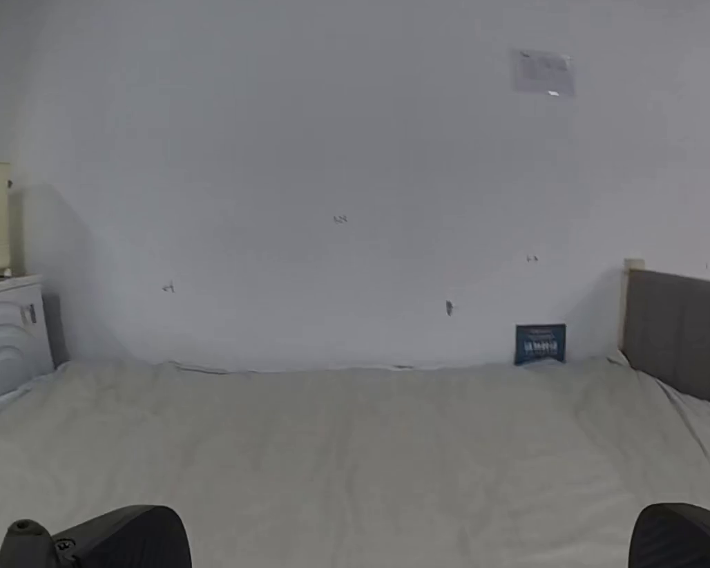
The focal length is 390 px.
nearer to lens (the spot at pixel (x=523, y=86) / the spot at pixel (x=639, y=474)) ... the spot at pixel (x=639, y=474)
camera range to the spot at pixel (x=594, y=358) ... 108 cm
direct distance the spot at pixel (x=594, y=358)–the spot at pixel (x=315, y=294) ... 92 cm
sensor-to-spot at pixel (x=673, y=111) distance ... 103 cm
